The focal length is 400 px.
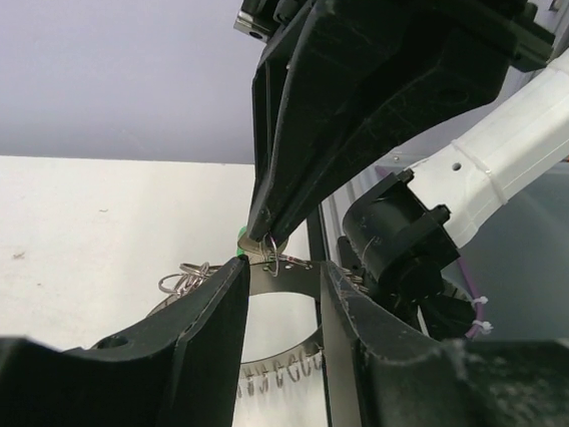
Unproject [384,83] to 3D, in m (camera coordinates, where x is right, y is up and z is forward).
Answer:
(0.030, 0.039, 0.119)

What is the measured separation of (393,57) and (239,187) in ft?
1.414

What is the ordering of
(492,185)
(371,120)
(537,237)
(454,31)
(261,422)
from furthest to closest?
(537,237), (261,422), (492,185), (371,120), (454,31)

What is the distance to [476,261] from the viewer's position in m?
0.468

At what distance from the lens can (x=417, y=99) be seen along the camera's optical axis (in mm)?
112

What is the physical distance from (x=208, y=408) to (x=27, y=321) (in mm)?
366

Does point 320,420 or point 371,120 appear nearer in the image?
point 371,120

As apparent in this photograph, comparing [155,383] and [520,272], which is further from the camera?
[520,272]

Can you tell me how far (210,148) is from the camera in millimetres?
617

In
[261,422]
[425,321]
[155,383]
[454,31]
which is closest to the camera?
[155,383]

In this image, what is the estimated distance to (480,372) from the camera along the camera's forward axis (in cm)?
3.1

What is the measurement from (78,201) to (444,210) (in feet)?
1.408

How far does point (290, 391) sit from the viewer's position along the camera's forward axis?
0.337 metres

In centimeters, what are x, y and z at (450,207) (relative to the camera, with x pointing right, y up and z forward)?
(12.1, 0.4, 28.3)

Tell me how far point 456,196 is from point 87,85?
0.497 meters

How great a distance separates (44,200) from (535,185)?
695 mm

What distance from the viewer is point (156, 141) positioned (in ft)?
1.986

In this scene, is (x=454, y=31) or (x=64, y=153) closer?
(x=454, y=31)

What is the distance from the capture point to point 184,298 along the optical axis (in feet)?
0.338

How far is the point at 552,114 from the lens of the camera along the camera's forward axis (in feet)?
0.883

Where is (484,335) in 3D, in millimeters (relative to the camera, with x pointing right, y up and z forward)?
(204, -124, 392)

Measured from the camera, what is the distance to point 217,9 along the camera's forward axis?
486mm

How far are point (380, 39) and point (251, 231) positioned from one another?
103mm
